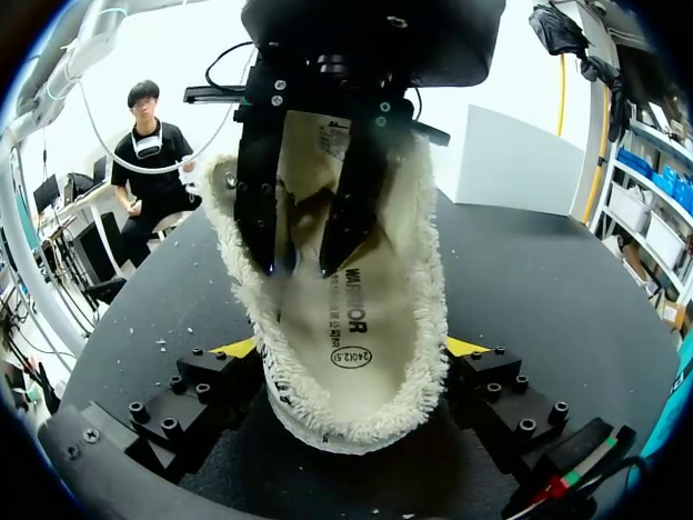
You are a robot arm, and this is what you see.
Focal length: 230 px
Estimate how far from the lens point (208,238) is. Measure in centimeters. 21.9 cm
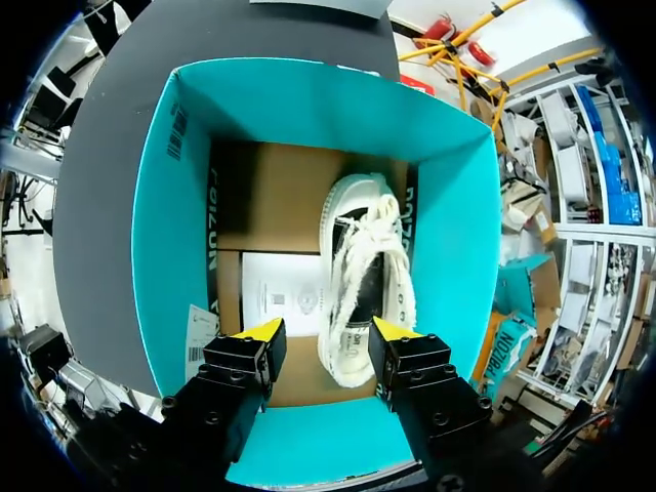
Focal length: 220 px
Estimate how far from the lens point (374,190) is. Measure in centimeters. 22.5 cm
